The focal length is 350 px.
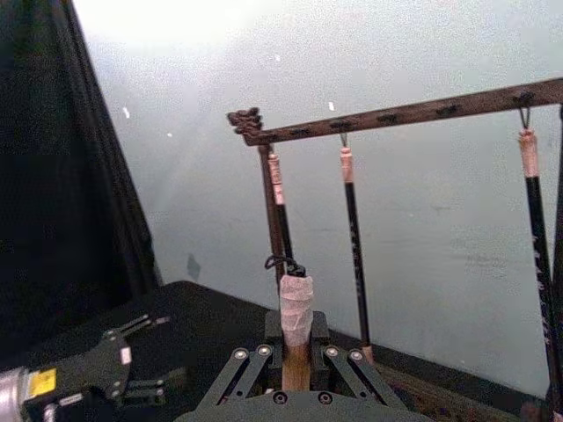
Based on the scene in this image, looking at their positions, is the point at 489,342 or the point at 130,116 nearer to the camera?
the point at 489,342

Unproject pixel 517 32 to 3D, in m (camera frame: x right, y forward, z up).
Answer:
(0.217, 0.313, 0.164)

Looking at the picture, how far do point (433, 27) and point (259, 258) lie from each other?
0.470 m

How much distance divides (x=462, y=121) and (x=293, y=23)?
0.261 meters

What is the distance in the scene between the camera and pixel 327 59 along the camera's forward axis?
452 mm

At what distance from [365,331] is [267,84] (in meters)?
0.389

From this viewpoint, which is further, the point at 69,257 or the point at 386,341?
the point at 69,257

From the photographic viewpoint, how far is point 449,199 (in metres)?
0.398

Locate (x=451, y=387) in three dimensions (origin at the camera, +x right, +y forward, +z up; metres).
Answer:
(0.216, 0.430, -0.221)

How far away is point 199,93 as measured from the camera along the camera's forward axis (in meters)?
0.655

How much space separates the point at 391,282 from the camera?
19.12 inches

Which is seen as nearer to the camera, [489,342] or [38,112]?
[489,342]

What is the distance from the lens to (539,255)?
0.201 metres

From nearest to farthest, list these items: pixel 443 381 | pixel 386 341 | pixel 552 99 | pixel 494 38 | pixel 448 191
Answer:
1. pixel 552 99
2. pixel 494 38
3. pixel 448 191
4. pixel 443 381
5. pixel 386 341

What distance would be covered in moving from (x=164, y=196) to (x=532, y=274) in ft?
2.509

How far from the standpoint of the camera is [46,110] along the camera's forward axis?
860 mm

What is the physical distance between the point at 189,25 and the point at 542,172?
23.00 inches

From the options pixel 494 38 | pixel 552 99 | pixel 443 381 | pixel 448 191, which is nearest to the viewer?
pixel 552 99

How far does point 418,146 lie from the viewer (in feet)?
1.328

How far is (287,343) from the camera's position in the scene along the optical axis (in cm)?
14.2

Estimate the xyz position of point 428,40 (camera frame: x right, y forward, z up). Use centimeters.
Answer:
(15.9, 36.5, 18.2)

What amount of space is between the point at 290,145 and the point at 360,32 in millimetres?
186

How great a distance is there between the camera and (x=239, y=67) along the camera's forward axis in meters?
0.565
